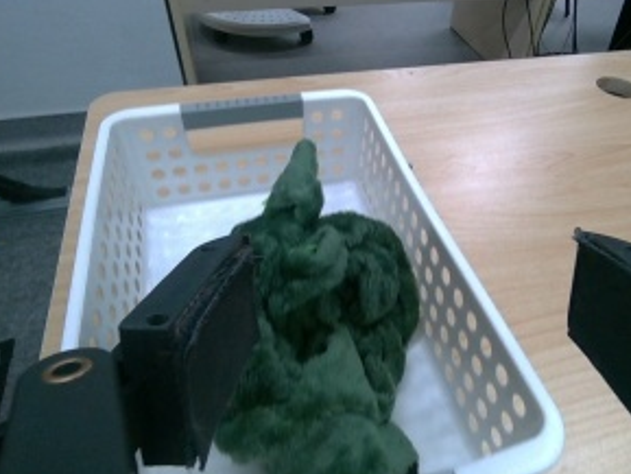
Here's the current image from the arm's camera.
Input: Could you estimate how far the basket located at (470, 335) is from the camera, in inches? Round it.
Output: roughly 8 in
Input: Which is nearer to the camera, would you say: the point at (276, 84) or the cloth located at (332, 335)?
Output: the cloth located at (332, 335)
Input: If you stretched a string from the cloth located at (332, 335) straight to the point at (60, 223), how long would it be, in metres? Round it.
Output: roughly 1.22 m
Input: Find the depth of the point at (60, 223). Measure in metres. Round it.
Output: roughly 1.25 m
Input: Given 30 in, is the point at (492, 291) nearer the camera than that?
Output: yes
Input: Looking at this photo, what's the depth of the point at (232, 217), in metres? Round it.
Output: roughly 0.35 m
